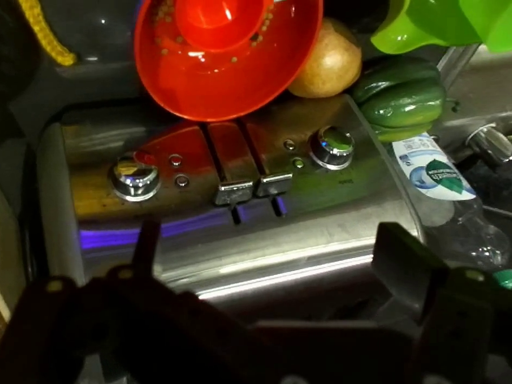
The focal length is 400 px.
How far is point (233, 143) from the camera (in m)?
0.32
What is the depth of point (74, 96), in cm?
33.1
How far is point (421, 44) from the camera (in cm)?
28.6
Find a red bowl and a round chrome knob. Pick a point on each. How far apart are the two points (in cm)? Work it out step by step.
Red bowl: at (209, 85), depth ~ 33.2 cm
Round chrome knob: at (332, 142), depth ~ 31.8 cm
Gap across the image ~ 11.0 cm
Depth gap = 33.2 - 31.8 = 1.4 cm
Total distance = sqrt(gap across the image**2 + depth gap**2) = sqrt(11.0**2 + 1.4**2) = 11.1 cm
